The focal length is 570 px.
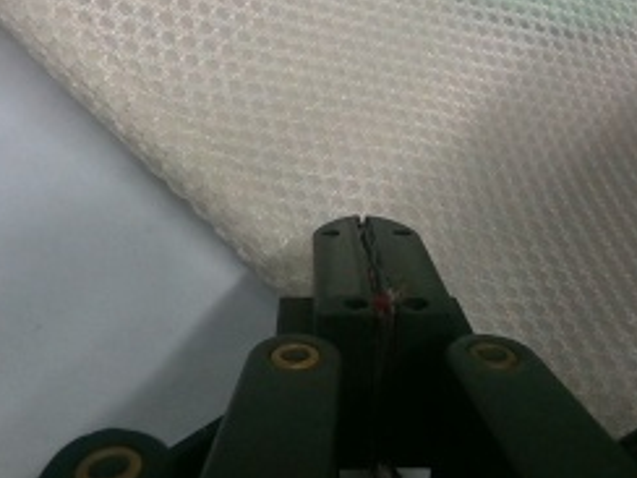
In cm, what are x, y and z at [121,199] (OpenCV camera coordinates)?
(-4.1, -0.8, 11.7)

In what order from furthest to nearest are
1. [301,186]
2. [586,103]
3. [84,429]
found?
[586,103] → [301,186] → [84,429]

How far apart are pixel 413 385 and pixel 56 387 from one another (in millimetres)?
66

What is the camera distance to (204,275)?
0.114 metres

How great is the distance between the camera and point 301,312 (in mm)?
86

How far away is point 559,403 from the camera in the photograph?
6.1cm

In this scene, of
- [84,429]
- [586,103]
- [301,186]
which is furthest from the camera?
[586,103]

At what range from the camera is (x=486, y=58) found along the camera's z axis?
14.5 centimetres

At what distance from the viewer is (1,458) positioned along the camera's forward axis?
95mm

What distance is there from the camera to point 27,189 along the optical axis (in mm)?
114

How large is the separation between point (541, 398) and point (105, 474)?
47 mm

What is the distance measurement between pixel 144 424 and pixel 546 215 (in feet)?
0.289

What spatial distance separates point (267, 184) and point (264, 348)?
0.181ft

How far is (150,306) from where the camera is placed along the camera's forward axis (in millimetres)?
110

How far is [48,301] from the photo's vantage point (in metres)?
0.107

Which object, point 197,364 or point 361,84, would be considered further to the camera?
point 361,84

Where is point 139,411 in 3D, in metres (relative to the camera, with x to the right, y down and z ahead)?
(-0.033, 0.031, 0.102)

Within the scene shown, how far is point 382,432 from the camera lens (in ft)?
0.254

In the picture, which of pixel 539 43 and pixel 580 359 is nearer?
pixel 580 359

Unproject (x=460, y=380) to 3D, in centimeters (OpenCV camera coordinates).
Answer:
(1.6, 1.6, 6.5)
